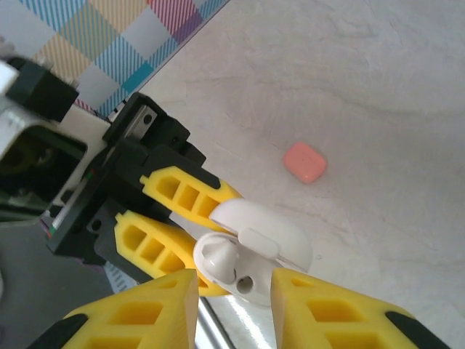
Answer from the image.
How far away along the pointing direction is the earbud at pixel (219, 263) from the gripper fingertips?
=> The earbud at pixel (219, 263) lies ahead of the gripper tips, along the gripper axis, by 23 millimetres.
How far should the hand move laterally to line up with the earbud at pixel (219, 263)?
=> Measured left/right from the fingertips, the earbud at pixel (219, 263) sits 6 millimetres left.
